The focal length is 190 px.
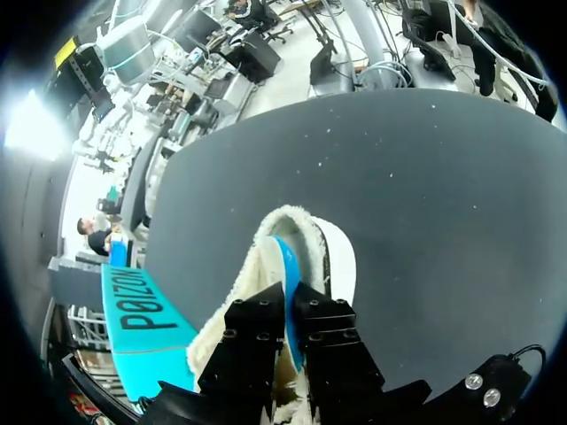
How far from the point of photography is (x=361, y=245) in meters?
0.148

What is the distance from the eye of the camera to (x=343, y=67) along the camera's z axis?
28.87 inches

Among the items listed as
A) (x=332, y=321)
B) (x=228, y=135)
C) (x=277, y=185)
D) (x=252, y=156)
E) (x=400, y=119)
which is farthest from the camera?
(x=228, y=135)

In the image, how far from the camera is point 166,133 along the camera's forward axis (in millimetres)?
943

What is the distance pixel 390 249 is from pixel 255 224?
0.147 m

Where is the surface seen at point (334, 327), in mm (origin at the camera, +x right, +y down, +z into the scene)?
(21, 50, 73)

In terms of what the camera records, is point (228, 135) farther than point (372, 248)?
Yes

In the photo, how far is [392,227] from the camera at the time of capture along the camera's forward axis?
136 millimetres

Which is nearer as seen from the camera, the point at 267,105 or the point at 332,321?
the point at 332,321

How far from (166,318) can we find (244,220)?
0.782 ft

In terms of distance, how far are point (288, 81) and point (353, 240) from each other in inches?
72.25

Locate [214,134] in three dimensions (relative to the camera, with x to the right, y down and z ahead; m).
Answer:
(-0.156, -0.176, 0.344)

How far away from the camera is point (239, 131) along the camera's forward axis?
289mm

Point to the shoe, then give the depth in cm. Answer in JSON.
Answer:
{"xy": [336, 257], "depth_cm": 11.8}

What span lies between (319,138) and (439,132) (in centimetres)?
13.3

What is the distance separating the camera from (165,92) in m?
2.261

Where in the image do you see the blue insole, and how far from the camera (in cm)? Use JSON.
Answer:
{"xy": [289, 266], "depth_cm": 11.2}

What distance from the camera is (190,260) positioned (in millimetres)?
285

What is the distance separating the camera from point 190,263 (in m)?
0.282
